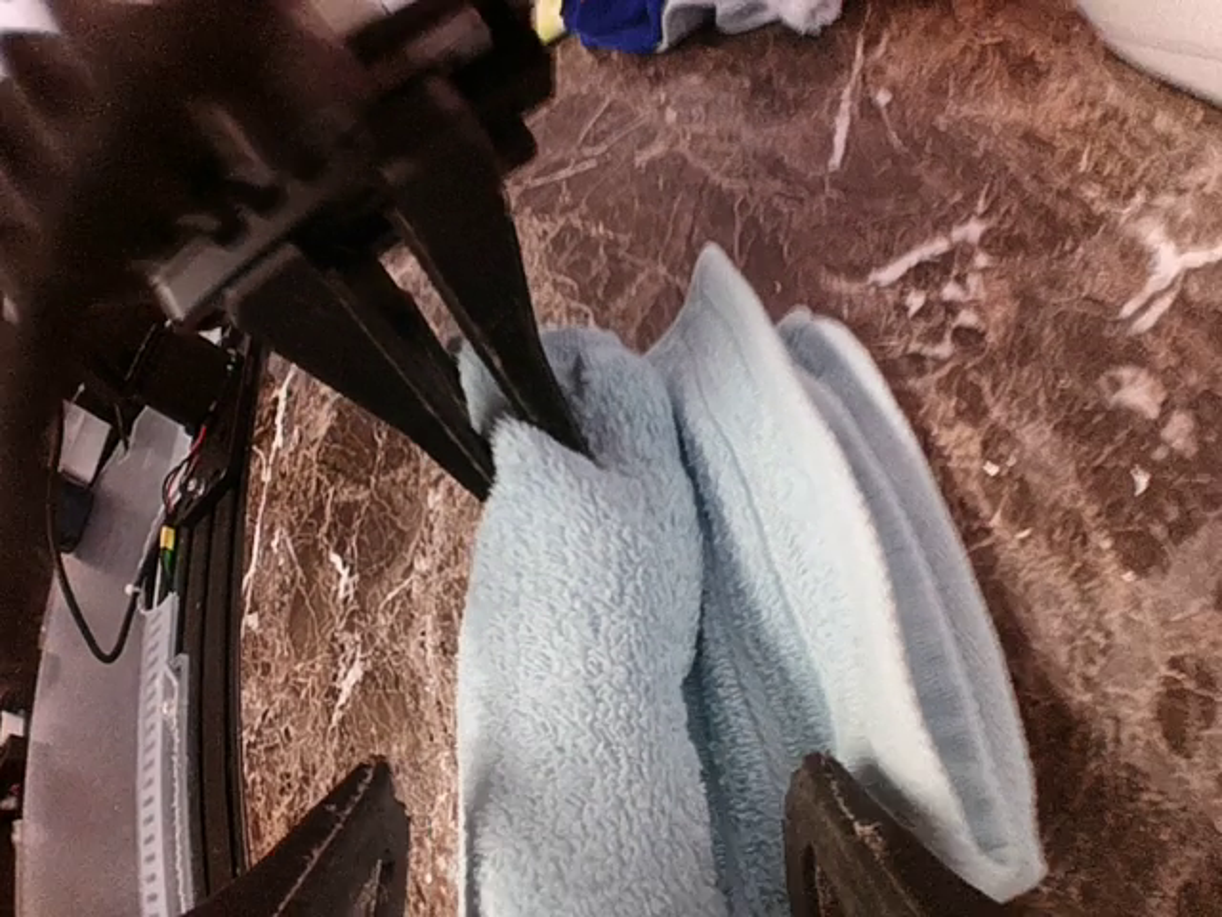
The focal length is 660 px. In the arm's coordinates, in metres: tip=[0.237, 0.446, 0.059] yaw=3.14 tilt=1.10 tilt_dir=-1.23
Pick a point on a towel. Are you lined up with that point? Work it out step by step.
Towel: at (732, 597)
Spot straight below the gripper: (595, 792)
Gap right in the image ≈ 0.014 m
Gap up in the image ≈ 0.038 m
Image right, in the arm's axes = (cos(yaw), sin(yaw)) = (cos(3.14), sin(3.14)) = (-1.000, 0.002)
Image up, in the arm's axes = (-sin(yaw), cos(yaw)) = (-0.002, -1.000)
Move = gap right × image right + gap up × image up = 0.014 × (-1.000, 0.002) + 0.038 × (-0.002, -1.000) = (-0.014, -0.038) m
Goal = tip + move = (0.237, 0.446) + (-0.014, -0.038) = (0.223, 0.408) m
Distance to move = √((-0.014)² + (-0.038)²) = 0.040 m
Lined up (within 0.02 m)? 0.040 ≥ 0.02, so no
